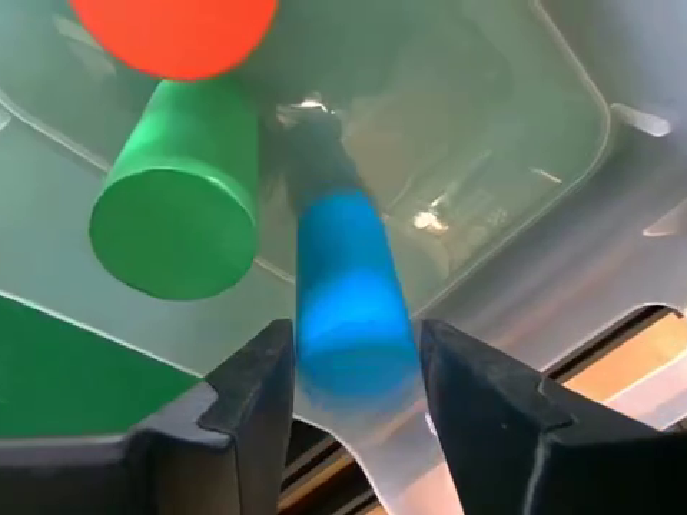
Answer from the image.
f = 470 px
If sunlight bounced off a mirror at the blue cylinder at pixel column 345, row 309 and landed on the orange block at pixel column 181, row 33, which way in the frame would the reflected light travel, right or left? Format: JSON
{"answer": "left"}

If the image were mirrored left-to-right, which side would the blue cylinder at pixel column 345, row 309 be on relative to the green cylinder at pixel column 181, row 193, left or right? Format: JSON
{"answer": "left"}

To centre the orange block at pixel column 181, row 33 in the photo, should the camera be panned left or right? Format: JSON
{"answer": "left"}

